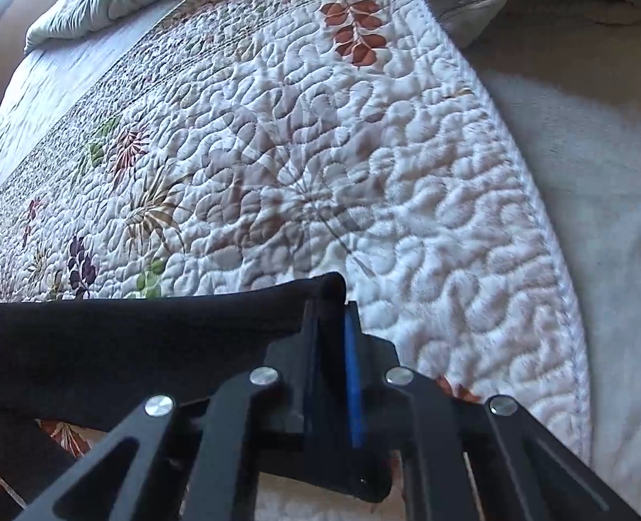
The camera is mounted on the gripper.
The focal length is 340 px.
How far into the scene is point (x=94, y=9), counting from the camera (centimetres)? about 51.9 cm
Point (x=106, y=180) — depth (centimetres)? about 33.4 cm
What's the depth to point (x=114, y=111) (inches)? about 14.7 in
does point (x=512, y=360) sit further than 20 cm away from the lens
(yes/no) no
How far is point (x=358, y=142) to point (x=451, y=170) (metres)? about 0.066 m
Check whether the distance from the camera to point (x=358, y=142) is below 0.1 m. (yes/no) no
